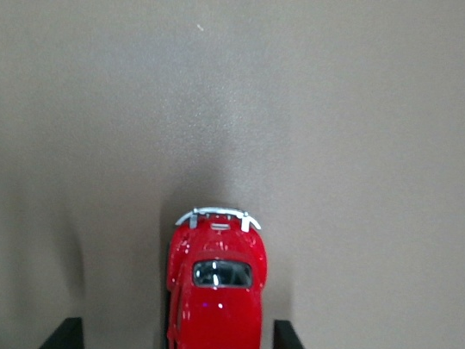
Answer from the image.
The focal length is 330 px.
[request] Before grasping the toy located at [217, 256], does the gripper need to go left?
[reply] no
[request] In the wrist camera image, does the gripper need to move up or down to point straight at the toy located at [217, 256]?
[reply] up
